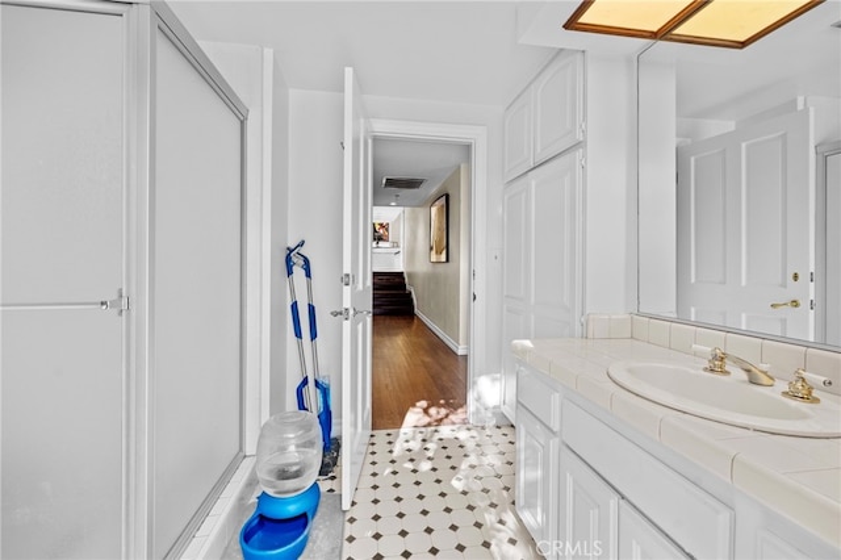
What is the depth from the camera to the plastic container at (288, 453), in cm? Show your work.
Opposite edges: (288, 411), (288, 496)
Physical size across the view ≈ 37.4 cm
Apparent size = 496 - 411 = 85 px
Focal length ≈ 370 px
Distance = focal length · physical size / apparent size = 370 · 37.4 / 85 = 162.8 cm
